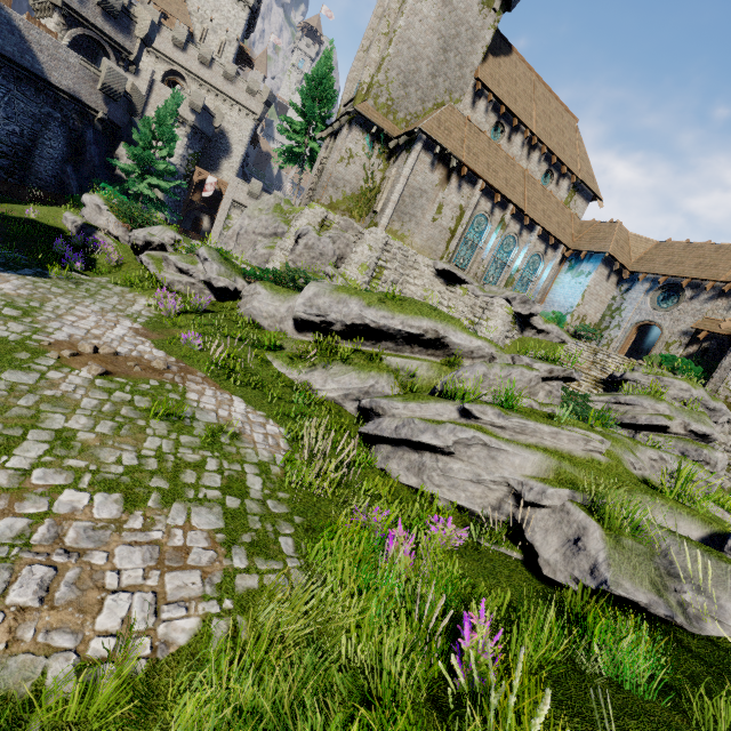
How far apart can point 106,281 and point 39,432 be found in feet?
33.3

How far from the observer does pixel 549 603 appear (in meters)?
5.09

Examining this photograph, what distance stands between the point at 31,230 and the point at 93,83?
17158mm

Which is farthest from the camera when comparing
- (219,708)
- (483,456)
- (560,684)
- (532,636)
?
(483,456)

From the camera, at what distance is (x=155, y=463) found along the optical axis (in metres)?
5.13

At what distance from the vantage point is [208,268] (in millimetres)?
13875

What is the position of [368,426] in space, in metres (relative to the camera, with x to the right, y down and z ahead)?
(0.07, 1.41, 8.45)

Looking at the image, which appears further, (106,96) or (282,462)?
(106,96)

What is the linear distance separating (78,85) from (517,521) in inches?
1482

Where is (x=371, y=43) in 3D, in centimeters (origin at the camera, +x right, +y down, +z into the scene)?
(38, -1950, 2217)

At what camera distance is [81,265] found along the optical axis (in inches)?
550

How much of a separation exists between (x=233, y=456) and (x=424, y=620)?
12.5ft

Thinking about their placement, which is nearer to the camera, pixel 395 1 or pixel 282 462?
pixel 282 462

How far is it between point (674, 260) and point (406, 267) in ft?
60.8

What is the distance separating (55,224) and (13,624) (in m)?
23.2

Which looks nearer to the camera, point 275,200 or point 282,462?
point 282,462

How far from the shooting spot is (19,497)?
12.3 feet

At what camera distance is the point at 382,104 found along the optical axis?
878 inches

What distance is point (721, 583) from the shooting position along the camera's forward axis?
4.65 m

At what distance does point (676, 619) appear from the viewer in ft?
14.7

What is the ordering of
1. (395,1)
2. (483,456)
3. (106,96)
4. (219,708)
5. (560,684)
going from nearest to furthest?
1. (219,708)
2. (560,684)
3. (483,456)
4. (395,1)
5. (106,96)

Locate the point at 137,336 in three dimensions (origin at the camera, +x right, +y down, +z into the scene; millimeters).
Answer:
(-5806, -742, 9312)

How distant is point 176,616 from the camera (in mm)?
3270
